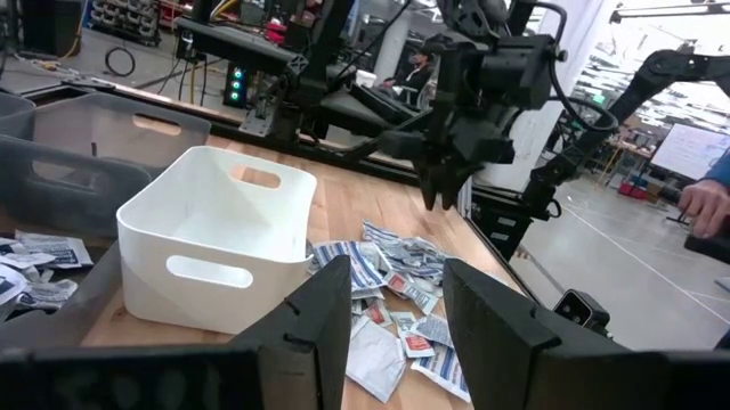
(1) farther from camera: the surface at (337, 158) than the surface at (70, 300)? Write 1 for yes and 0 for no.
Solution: 1
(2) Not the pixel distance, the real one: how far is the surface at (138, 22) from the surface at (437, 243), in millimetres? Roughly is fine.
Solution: ~4882 mm
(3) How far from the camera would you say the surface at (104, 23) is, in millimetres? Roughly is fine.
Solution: ~3994 mm
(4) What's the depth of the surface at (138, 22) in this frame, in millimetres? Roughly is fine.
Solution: ~4078 mm
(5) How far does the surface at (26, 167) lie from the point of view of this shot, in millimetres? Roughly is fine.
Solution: ~316 mm
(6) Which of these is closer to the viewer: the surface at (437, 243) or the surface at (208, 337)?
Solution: the surface at (208, 337)
